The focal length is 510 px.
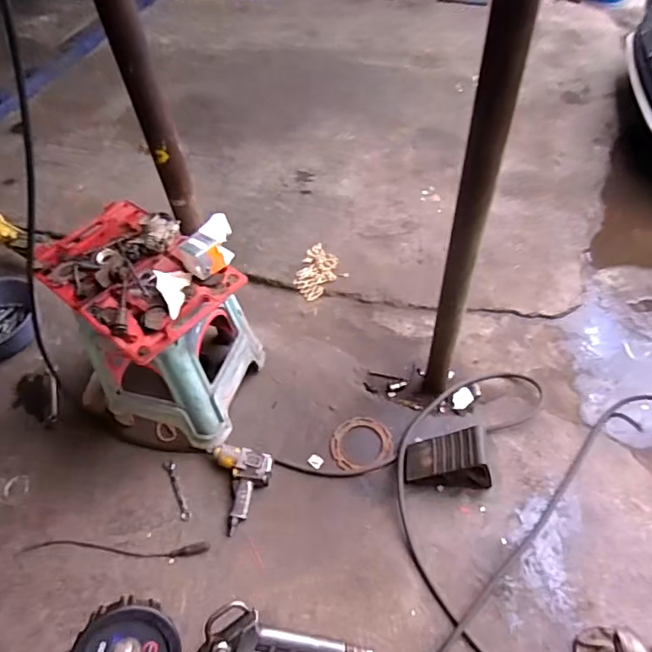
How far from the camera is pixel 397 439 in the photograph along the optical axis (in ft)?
5.28

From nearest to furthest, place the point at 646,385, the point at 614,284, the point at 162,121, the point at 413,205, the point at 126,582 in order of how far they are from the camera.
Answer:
the point at 162,121 → the point at 126,582 → the point at 646,385 → the point at 614,284 → the point at 413,205

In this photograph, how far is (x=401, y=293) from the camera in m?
2.11

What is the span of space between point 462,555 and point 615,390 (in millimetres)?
817

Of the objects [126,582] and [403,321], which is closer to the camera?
[126,582]

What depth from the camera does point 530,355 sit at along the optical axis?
188.2 cm

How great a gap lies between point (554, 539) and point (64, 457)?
1.55m

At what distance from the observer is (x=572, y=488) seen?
149.9cm

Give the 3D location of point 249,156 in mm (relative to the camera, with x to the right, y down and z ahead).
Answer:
(-417, -917, 2790)

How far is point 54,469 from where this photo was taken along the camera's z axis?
1721 millimetres

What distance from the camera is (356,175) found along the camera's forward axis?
8.662 ft

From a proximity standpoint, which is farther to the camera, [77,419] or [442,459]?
[77,419]

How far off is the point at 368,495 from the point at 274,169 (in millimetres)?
1676

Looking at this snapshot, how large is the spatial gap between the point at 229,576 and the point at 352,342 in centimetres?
90.7

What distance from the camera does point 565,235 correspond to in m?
2.17

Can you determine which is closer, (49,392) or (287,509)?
(287,509)

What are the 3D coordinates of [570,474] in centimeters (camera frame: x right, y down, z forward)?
(72.9, 44.2, 153.2)

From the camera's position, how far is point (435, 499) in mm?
1504

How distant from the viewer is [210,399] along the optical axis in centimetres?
151.4

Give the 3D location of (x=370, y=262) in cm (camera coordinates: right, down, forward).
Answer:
(19.1, -27.3, 219.9)

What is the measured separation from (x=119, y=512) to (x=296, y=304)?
98.7 centimetres

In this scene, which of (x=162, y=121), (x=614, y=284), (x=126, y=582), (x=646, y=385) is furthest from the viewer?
(x=614, y=284)

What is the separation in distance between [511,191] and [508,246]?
42.8 cm
